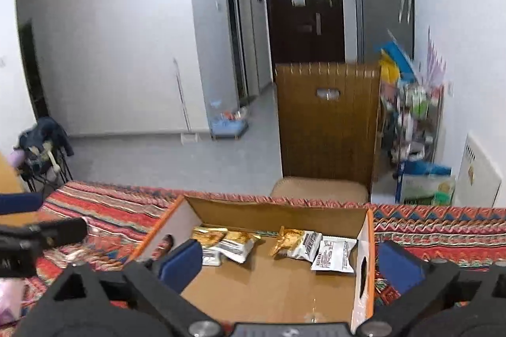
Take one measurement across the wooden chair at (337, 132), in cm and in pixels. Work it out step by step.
True size ≈ 36.8 cm
Edges: (279, 130), (375, 134)
Size in the image = √((375 - 279)² + (134 - 130)²) = 96 px
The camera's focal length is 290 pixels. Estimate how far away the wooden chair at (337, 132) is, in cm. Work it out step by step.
Distance from the camera = focal length × true size / size in the image = 290 × 36.8 / 96 = 111.2 cm
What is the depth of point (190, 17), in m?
2.267
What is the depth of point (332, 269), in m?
0.407
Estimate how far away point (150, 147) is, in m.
2.777
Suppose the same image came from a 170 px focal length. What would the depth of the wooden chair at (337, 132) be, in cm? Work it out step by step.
Distance from the camera = focal length × true size / size in the image = 170 × 36.8 / 96 = 65.2 cm
